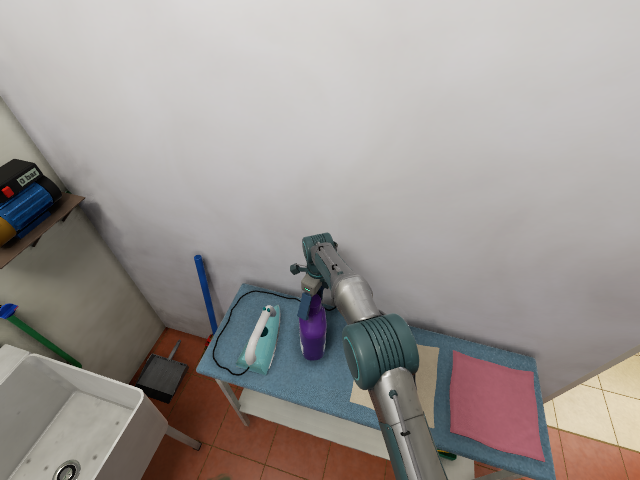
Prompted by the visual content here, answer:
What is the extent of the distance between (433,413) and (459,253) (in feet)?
1.807

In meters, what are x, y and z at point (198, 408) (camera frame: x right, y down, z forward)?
(-0.688, 0.954, 1.821)

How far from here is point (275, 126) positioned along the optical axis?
2.669 ft

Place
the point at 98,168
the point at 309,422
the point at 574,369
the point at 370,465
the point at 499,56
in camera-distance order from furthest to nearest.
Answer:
the point at 370,465, the point at 309,422, the point at 574,369, the point at 98,168, the point at 499,56

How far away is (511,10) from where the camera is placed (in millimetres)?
532

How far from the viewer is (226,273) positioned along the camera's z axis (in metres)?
1.416

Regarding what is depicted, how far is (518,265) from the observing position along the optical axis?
92.3 cm

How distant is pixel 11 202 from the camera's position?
0.986 metres

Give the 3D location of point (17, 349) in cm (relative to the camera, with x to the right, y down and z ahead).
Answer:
(-108.9, 39.4, 115.8)

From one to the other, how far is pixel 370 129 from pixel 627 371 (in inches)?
96.42

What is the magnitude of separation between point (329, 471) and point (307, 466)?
11.4 cm

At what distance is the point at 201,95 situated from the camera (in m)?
0.808

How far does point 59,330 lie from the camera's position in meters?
1.383

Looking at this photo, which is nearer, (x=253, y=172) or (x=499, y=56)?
(x=499, y=56)

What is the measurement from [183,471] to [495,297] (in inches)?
66.95

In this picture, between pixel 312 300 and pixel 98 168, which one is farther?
pixel 98 168

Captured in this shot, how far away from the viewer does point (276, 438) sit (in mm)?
1730

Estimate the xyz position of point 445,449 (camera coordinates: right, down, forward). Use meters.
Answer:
(0.393, 0.656, 1.007)

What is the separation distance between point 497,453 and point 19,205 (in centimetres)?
166.5

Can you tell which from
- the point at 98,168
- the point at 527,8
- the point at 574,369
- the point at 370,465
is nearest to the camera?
the point at 527,8

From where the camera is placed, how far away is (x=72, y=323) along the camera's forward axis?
1439mm

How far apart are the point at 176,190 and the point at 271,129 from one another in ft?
1.556

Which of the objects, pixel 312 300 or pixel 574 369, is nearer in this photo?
pixel 312 300
